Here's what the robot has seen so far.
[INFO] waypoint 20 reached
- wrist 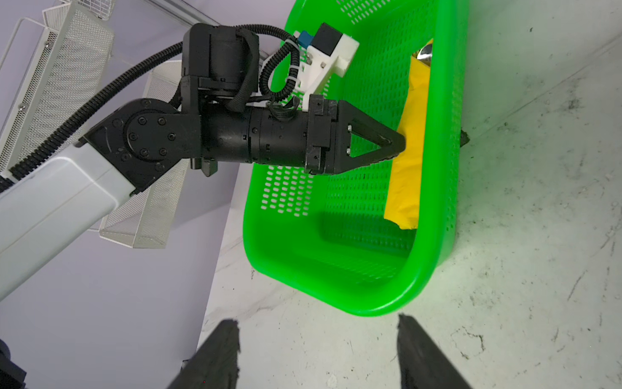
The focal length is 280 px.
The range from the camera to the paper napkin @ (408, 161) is 28.2 centimetres.
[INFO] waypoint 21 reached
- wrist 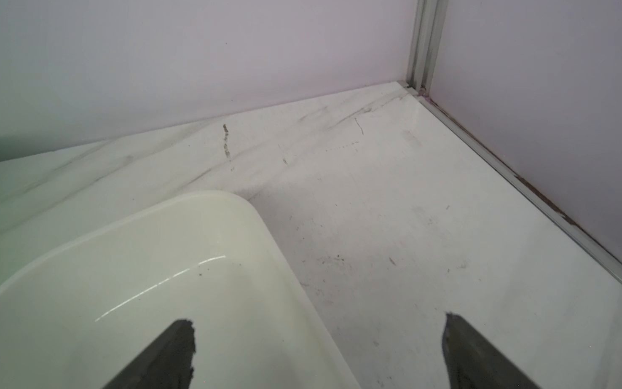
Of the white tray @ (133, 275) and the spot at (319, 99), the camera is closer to the white tray @ (133, 275).
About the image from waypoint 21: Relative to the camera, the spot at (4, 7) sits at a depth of 29.0 centimetres.
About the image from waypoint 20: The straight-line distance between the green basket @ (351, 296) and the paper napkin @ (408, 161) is 13.6 centimetres.
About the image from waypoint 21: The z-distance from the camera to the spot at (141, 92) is 37.9 centimetres.
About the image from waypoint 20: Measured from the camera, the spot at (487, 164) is 24.7 centimetres away.
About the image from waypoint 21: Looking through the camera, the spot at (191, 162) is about 33.8 centimetres away.
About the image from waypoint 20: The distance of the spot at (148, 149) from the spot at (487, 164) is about 28.7 centimetres.
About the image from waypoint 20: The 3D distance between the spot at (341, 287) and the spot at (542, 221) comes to 15.7 centimetres.
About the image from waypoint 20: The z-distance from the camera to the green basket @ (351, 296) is 22.4 centimetres.
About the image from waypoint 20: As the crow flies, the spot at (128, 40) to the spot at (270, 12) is 30.9 centimetres.
